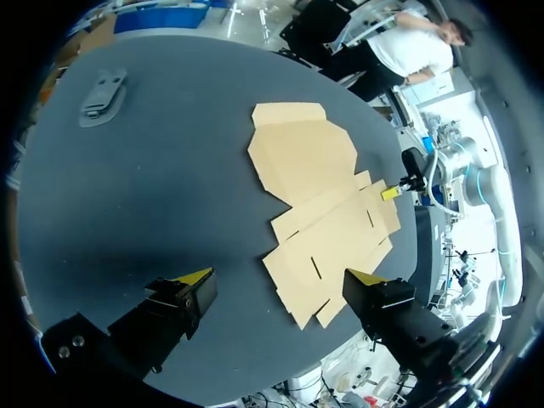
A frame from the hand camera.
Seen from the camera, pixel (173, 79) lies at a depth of 19.3 cm.
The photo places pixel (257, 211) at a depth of 24.4 cm.
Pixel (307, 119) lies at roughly 32.7 cm from the camera.
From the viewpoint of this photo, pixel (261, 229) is 24.3 cm away.
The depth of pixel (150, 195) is 17.1 cm.
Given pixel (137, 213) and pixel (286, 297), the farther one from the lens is pixel (286, 297).
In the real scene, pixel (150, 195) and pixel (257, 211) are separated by 14.2 cm, point to point.
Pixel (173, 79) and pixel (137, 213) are 21.8 cm apart.
